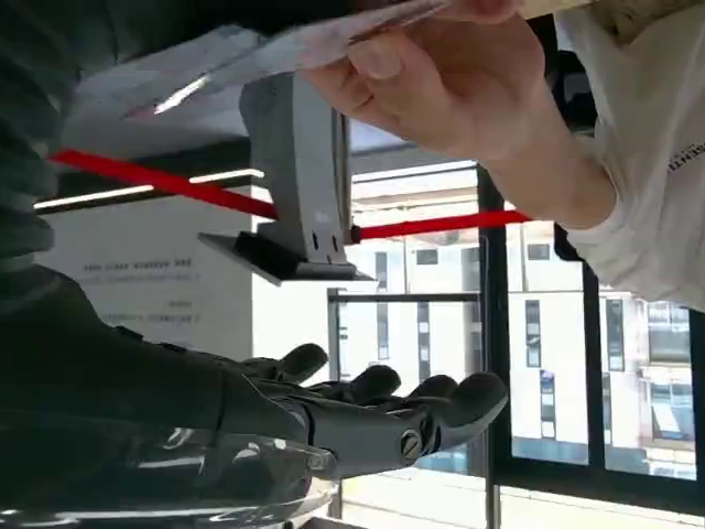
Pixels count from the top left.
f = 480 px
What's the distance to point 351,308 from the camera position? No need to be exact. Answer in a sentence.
Measured from the camera, point 351,308 is 14 feet away.
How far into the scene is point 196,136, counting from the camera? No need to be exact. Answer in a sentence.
Relative to the camera, point 196,136 sits at a depth of 11 feet.
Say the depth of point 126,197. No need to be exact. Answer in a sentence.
The distance from the camera to point 126,197 is 13 feet.
